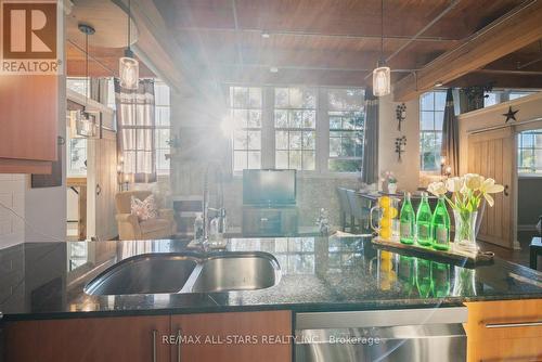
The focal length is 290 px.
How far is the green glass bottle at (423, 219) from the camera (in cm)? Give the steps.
Endpoints: (424, 191), (424, 246)
Actual size ~ 26.5 cm
Size in the image = 246 - 191 = 55 px
Distance from the camera = focal length * actual size / size in the image = 290 * 26.5 / 55 = 139.7 cm
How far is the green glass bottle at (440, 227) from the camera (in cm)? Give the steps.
Endpoints: (441, 197), (440, 250)
Actual size ~ 24.3 cm
Size in the image = sqrt((441 - 440)**2 + (250 - 197)**2) = 53 px
Distance from the camera = focal length * actual size / size in the image = 290 * 24.3 / 53 = 133.0 cm
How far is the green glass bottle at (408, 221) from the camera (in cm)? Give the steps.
Endpoints: (407, 192), (407, 244)
Actual size ~ 25.8 cm
Size in the image = 244 - 192 = 52 px
Distance from the camera = focal length * actual size / size in the image = 290 * 25.8 / 52 = 143.9 cm
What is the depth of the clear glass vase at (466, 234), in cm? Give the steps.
Endpoints: (472, 211), (472, 253)
Actual size ~ 19.3 cm
Size in the image = 253 - 211 = 42 px
Distance from the camera = focal length * actual size / size in the image = 290 * 19.3 / 42 = 133.3 cm
